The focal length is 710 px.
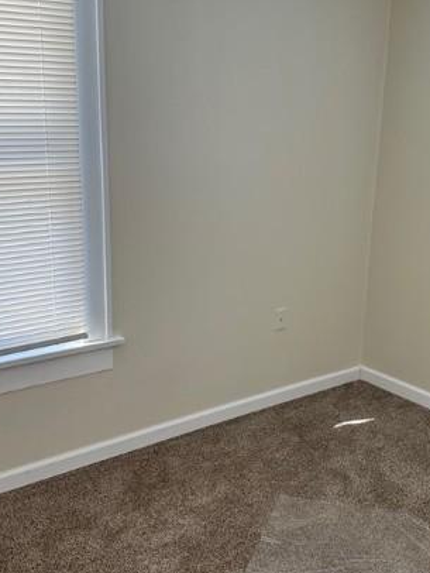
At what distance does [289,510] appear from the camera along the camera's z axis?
2.71 metres

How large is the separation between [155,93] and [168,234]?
578mm

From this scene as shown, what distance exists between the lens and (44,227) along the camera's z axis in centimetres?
278

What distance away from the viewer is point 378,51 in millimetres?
3548

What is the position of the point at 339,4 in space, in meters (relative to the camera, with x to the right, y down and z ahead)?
(0.58, -1.31, 3.34)

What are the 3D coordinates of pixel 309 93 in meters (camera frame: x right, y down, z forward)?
(0.45, -0.90, 3.36)

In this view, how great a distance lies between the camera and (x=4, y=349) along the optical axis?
278cm

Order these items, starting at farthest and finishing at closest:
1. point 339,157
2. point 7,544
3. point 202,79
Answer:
point 339,157 → point 202,79 → point 7,544

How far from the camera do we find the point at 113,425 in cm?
312

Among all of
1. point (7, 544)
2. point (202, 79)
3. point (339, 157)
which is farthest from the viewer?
point (339, 157)

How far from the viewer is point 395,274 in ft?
12.1

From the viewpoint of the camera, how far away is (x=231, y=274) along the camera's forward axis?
3328mm

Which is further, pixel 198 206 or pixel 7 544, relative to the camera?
pixel 198 206

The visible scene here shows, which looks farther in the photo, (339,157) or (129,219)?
(339,157)

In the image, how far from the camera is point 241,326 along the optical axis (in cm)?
343

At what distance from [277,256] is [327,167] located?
0.51 meters

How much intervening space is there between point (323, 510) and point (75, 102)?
182cm

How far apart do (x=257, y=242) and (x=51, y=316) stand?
1036 millimetres

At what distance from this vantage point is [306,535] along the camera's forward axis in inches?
100

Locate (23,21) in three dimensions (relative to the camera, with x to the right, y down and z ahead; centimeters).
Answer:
(-66, -92, 257)

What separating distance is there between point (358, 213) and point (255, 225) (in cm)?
68

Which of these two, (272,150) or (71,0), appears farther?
(272,150)

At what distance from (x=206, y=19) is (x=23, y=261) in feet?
4.05
